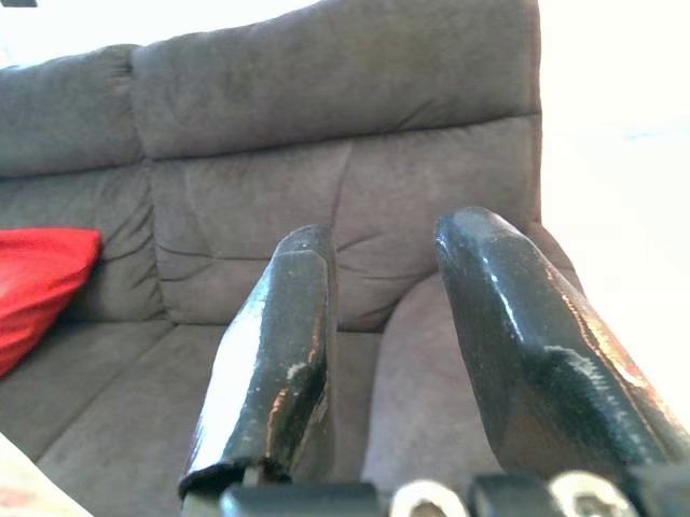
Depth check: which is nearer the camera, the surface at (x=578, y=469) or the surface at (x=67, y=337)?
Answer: surface at (x=578, y=469)
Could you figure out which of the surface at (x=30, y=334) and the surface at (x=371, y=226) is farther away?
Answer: surface at (x=30, y=334)
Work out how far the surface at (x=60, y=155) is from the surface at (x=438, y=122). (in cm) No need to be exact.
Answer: 75
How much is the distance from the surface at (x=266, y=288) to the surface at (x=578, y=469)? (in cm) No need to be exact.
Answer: 6
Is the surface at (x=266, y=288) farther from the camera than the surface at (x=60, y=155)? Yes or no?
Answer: No
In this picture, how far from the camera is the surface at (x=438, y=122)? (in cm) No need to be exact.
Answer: 64
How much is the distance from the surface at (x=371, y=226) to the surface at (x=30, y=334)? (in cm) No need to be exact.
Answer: 65
